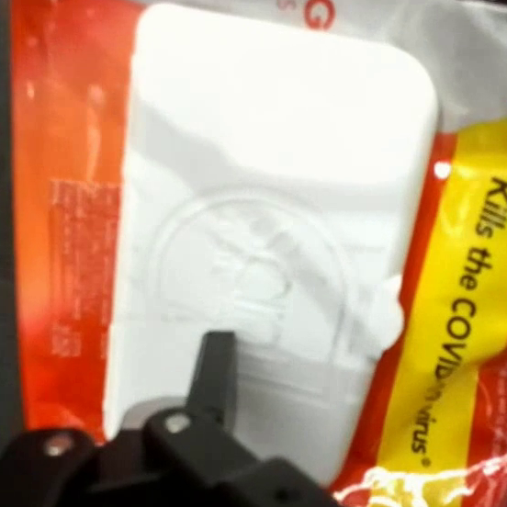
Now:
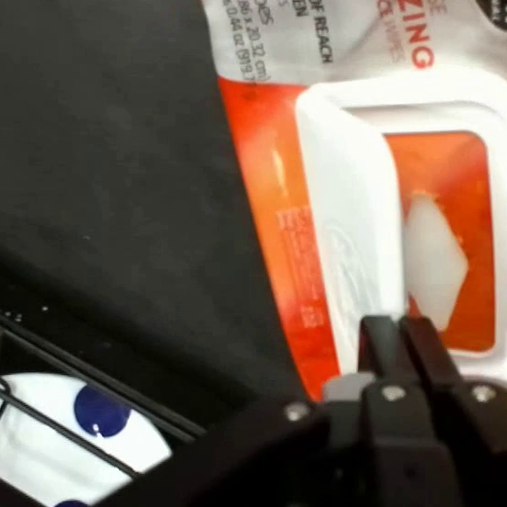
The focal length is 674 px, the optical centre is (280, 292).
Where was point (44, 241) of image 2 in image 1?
out of view
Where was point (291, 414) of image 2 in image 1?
on the gripper
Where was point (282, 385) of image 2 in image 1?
out of view
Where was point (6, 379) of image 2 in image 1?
out of view
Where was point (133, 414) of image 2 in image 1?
out of view
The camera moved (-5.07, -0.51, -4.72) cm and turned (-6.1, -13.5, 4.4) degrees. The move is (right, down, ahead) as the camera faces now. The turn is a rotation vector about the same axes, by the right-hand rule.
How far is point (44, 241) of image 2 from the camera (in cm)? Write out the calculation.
Same point in image 1: out of view, so can't triangulate
Depth ~ 33.1 cm
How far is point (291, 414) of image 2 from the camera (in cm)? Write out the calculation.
Same point in image 1: it moves with the camera, so can't triangulate
Depth ~ 11.6 cm
